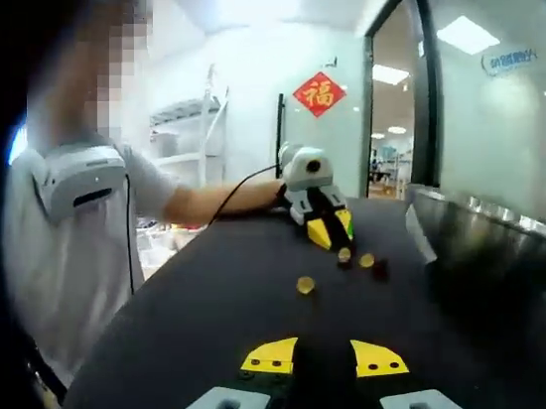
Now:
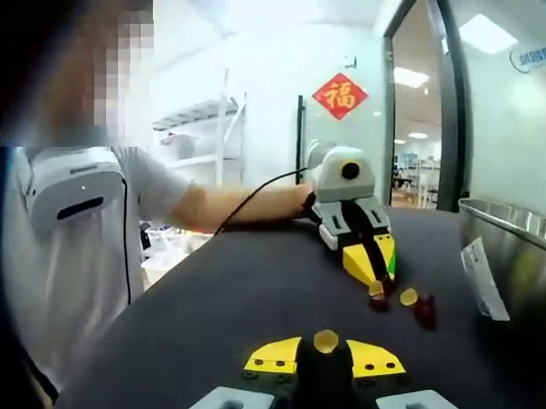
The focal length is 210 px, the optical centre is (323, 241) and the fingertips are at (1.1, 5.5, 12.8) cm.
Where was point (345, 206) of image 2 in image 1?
[310, 193]
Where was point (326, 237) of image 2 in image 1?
[295, 216]
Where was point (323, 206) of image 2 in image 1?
[293, 194]
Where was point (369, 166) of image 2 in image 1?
[329, 162]
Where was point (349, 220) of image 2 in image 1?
[313, 202]
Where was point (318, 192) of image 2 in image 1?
[288, 183]
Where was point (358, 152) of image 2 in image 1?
[320, 152]
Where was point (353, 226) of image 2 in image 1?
[317, 207]
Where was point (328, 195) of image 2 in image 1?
[296, 185]
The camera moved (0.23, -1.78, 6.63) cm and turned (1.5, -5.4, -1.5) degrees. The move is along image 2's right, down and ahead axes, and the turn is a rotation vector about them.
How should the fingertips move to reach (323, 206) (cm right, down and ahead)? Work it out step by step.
In image 1: (293, 194)
Lens distortion: small
With the camera's turn undone = (293, 194) rotated by (-1.5, 5.4, 1.5) degrees = (314, 200)
Disparity in x = 314 − 323 = -9 px, too small to triangulate
Depth by eye ≈ 26.6 cm
Right of the camera = (x − centre x) × depth ÷ focal length = (323 − 323) × 26.6 ÷ 210 = 0.0 cm
Down from the camera = (y − centre y) × depth ÷ focal length = (206 − 241) × 26.6 ÷ 210 = -4.4 cm
Offset = (right, down, depth) − fingertips = (0.0, -4.4, 26.6) − (1.1, 5.5, 12.8) = (-1.1, -9.9, 13.8) cm
Would the fingertips close on that exact spot? no
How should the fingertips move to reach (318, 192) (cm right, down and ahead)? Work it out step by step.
In image 1: (288, 183)
Lens distortion: small
With the camera's turn undone = (288, 183) rotated by (-1.5, 5.4, 1.5) degrees = (310, 189)
Disparity in x = 310 − 318 = -8 px, too small to triangulate
Depth by eye ≈ 26.4 cm
Right of the camera ≈ -0.6 cm
Down from the camera ≈ -6.4 cm
Offset = (right, down, depth) − fingertips = (-0.6, -6.4, 26.4) − (1.1, 5.5, 12.8) = (-1.7, -11.9, 13.6) cm
Would the fingertips close on that exact spot? no
